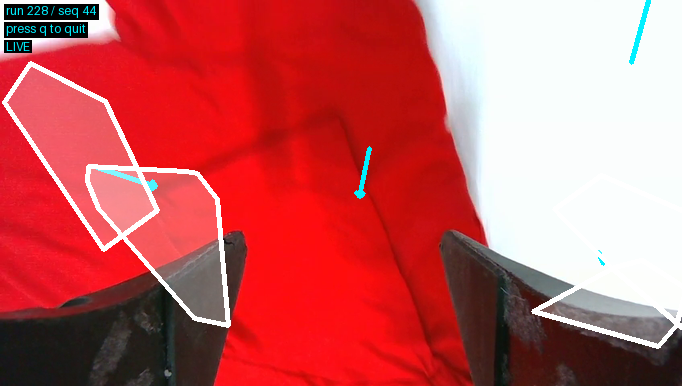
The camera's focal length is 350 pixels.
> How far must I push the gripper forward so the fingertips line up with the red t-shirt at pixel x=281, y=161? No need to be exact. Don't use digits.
ten centimetres
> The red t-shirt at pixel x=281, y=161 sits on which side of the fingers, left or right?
left
